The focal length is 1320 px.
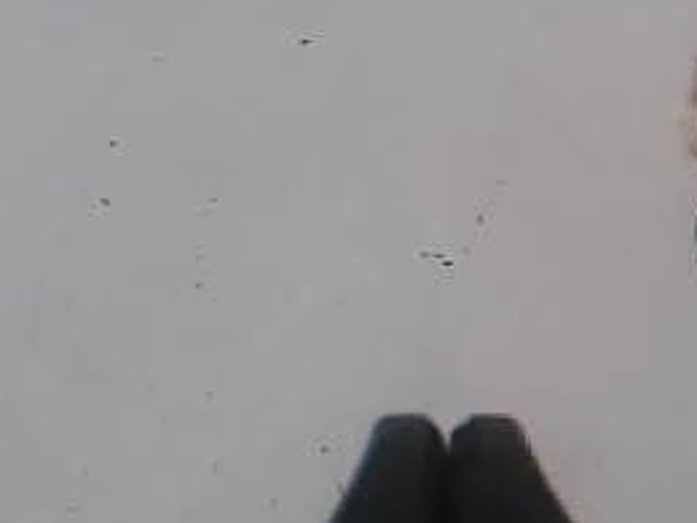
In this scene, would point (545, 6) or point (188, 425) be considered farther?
point (545, 6)

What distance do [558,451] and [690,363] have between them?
0.034 metres

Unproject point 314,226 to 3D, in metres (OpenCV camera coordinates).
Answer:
(-0.008, -0.009, 0.323)

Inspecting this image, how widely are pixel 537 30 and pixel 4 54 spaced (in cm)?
16.6

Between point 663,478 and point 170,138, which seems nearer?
point 663,478

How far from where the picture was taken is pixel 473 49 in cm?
36.0

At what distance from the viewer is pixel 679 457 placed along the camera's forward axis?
0.252 m

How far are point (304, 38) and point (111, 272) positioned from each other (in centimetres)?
9.7

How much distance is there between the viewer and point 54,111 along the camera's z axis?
15.06 inches

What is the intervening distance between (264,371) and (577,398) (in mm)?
69

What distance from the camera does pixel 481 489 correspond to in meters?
0.101

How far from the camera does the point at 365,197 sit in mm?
325

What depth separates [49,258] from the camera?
0.336m

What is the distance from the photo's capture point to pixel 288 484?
10.57 inches

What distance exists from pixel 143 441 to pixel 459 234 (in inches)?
3.35

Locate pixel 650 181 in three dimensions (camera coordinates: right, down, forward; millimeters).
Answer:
(71, -19, 307)

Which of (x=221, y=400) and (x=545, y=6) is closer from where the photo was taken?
(x=221, y=400)

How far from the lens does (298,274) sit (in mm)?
312

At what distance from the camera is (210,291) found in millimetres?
314

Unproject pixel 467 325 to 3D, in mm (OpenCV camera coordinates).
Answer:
(26, 14, 288)

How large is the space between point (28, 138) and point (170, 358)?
0.106 metres
